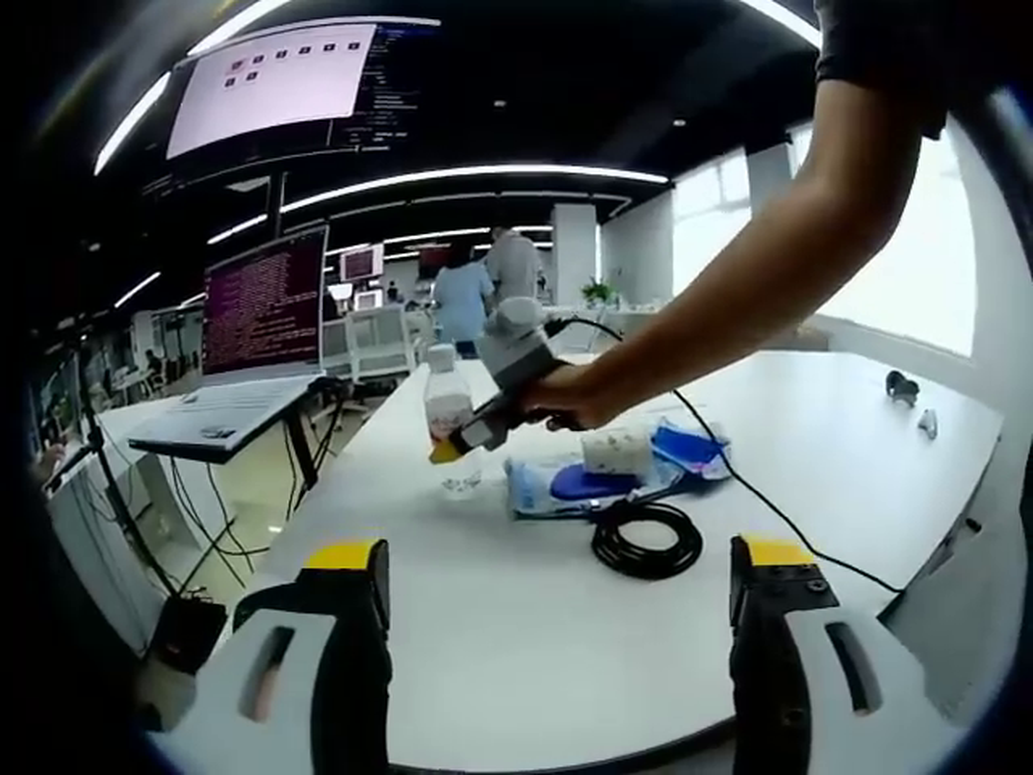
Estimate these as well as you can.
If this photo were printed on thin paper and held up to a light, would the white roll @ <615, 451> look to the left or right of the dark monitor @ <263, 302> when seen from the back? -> Left
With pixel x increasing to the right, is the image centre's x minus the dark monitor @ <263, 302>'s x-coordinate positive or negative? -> Positive
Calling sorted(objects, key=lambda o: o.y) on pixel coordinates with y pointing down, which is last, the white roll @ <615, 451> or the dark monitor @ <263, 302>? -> The white roll
